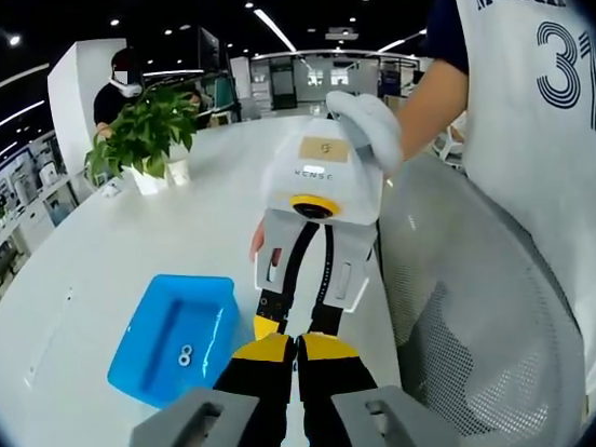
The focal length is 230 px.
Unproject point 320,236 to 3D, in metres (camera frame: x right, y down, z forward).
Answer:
(0.038, 0.023, 0.388)

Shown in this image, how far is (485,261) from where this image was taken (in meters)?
0.191

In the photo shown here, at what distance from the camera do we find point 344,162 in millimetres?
109

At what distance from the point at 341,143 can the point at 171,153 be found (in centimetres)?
65.5

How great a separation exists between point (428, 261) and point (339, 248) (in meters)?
0.183

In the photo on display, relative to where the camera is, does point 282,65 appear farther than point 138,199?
Yes

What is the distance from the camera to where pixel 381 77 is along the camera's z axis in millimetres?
4720

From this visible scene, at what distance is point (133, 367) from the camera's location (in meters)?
0.172

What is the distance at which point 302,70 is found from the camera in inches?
191.11

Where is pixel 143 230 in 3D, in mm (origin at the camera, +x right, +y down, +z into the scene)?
(-370, 13, 456)

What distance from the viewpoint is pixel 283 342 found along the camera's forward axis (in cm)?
9.9

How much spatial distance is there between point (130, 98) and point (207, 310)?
1605 mm

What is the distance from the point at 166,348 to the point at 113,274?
0.238m

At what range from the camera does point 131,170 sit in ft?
1.904

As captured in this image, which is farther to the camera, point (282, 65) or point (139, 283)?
point (282, 65)

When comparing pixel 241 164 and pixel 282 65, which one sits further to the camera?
pixel 282 65

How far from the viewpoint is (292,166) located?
11.3 cm
